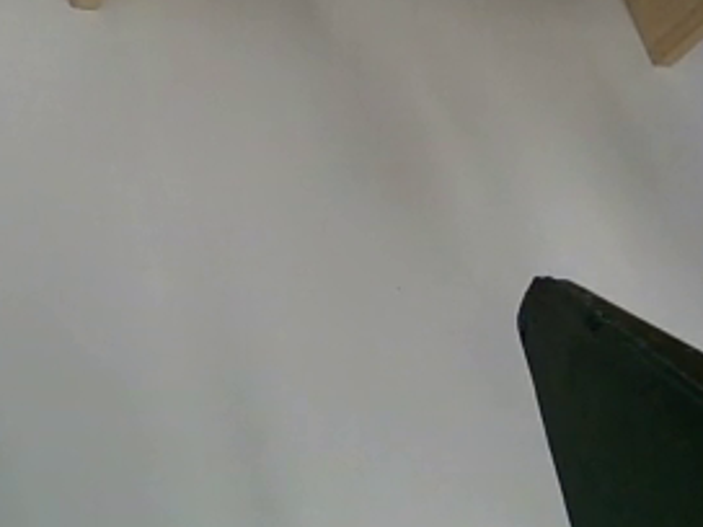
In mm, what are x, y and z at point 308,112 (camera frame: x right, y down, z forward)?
(-23, -80, 525)

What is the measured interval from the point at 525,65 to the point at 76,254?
1.030 feet

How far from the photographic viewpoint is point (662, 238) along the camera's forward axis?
59.9 centimetres

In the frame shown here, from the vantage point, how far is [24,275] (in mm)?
418

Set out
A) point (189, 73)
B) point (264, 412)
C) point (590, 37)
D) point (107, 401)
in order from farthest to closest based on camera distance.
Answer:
point (590, 37)
point (189, 73)
point (264, 412)
point (107, 401)

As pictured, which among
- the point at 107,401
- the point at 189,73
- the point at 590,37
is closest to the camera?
the point at 107,401

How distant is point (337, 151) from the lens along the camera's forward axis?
52.3cm

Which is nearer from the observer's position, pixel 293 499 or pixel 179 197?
pixel 293 499

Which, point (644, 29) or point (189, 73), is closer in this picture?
point (189, 73)

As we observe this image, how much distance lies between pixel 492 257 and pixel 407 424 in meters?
0.113

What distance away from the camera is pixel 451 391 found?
0.487 m

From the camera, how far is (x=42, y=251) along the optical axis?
1.397ft

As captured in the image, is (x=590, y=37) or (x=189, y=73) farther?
(x=590, y=37)

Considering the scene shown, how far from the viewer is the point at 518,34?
62.7cm

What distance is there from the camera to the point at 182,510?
0.405m

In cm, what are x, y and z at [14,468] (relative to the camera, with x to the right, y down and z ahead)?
(-12.9, 7.9, 38.3)

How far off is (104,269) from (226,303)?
2.24 inches

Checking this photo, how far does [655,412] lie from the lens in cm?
11.0

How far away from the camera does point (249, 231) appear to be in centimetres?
47.7

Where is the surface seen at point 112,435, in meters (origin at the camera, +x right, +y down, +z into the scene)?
(-0.097, 0.069, 0.406)

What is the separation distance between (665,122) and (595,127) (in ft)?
0.198

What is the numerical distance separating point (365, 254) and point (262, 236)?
5.4 centimetres
